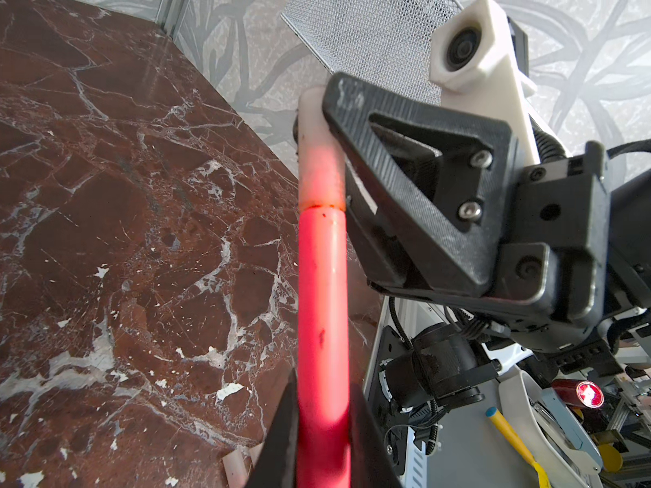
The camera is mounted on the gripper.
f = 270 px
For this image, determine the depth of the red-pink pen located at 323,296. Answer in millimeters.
78
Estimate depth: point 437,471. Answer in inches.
15.3
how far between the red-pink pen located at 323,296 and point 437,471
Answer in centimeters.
45.1
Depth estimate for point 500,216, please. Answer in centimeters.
10.4
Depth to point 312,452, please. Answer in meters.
0.068
